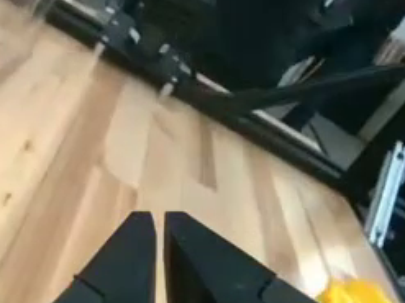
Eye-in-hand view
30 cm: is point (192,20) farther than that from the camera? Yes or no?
Yes
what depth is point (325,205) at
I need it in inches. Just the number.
28.8
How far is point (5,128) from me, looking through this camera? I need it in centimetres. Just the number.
42.3
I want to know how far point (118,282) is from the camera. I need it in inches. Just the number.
2.8
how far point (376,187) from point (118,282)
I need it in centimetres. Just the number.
78.2
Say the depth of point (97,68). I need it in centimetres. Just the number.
66.7
